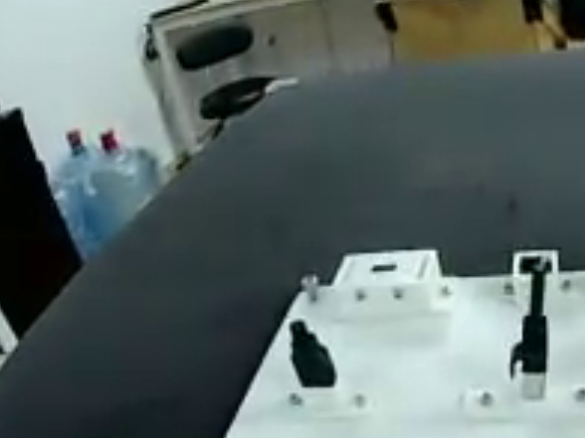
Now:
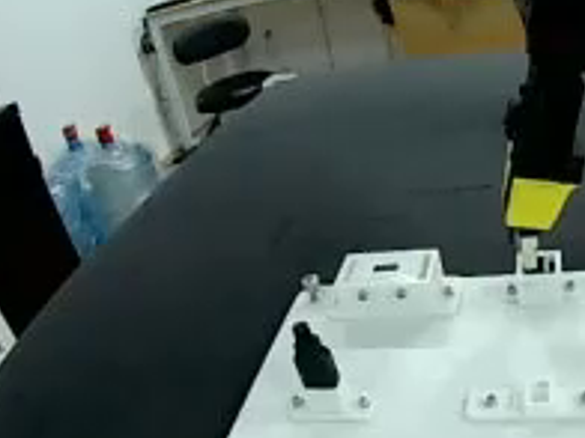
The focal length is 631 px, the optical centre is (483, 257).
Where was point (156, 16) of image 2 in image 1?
[160, 22]
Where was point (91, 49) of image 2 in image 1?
[94, 55]
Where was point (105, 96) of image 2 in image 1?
[109, 102]
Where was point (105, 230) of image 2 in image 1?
[107, 235]
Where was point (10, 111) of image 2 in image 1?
[14, 116]
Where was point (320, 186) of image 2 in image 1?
[321, 189]
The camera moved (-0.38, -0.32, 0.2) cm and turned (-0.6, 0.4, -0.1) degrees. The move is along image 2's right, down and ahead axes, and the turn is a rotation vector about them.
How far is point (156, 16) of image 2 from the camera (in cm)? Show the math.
Match in image 1: (160, 22)
Lens distortion: too large to triangulate
Estimated depth ~ 231.6 cm
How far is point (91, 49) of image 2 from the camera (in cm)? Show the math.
Match in image 1: (94, 55)
Lens distortion: too large to triangulate
Estimated depth ~ 202.3 cm
